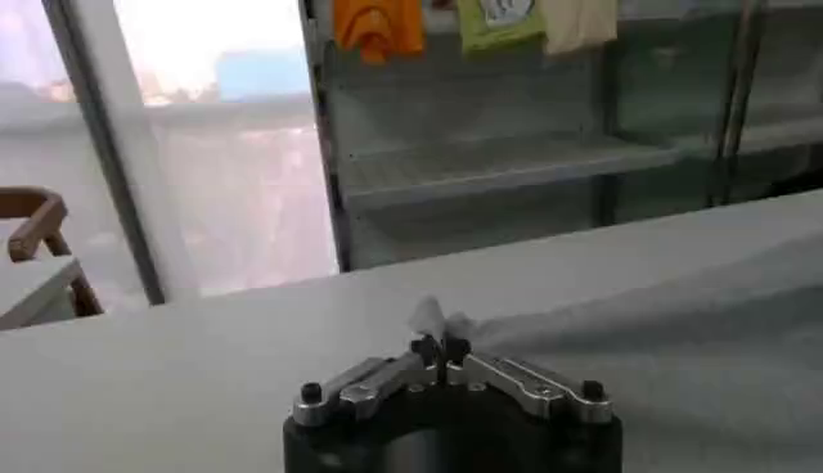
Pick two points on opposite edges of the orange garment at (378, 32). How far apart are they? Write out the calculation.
Real size ≈ 18.0 cm
Endpoints: (334, 32), (422, 32)
Size in pixels = 422 - 334 = 88 px
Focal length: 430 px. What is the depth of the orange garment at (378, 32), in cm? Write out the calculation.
Depth = focal length × real size / size in pixels = 430 × 18.0 / 88 = 88.0 cm
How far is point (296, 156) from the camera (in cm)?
146.9
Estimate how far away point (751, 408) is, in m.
0.243
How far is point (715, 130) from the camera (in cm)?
104.9
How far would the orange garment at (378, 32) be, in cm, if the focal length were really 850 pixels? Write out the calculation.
Depth = focal length × real size / size in pixels = 850 × 18.0 / 88 = 173.9 cm
